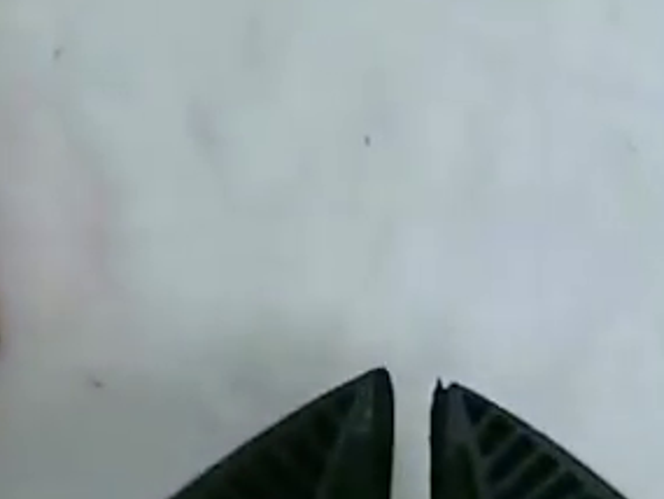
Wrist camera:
Taking depth into account, pixel 269,453 and pixel 266,416 are 1.5 inches apart.
The distance from the camera to pixel 380,453 is 5.1 inches.
The estimated distance from pixel 520,190 to pixel 418,50 is 1.0 inches.
Pixel 269,453 has a depth from the camera of 4.7 inches.
